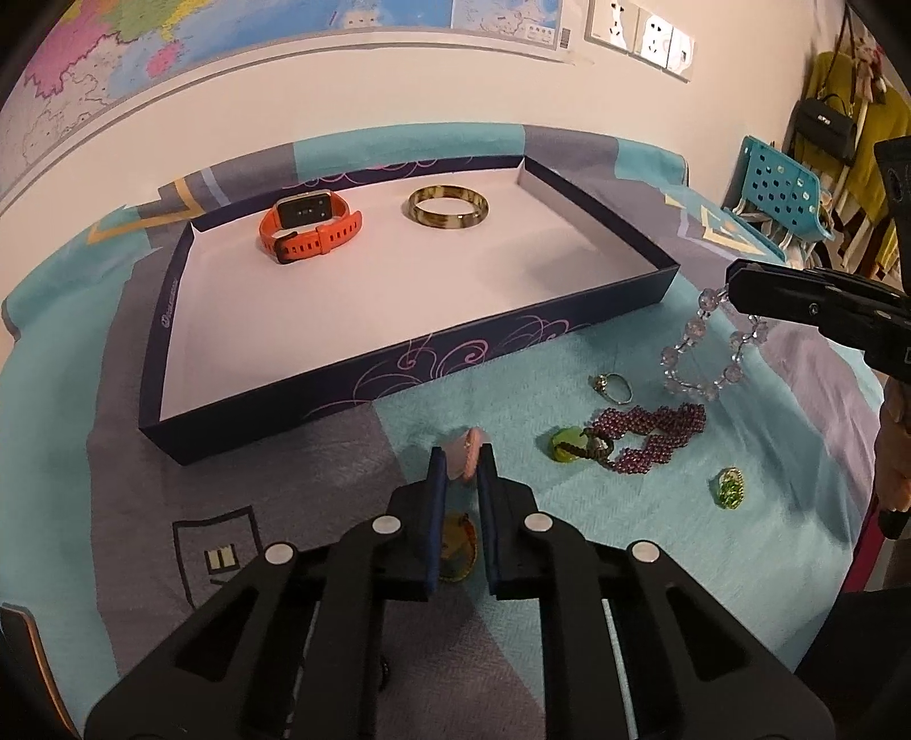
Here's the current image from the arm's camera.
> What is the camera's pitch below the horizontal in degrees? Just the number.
53
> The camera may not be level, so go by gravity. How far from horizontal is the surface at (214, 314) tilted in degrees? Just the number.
1
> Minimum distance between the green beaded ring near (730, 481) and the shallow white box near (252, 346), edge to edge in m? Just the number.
0.105
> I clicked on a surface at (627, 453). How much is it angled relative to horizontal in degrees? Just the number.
0
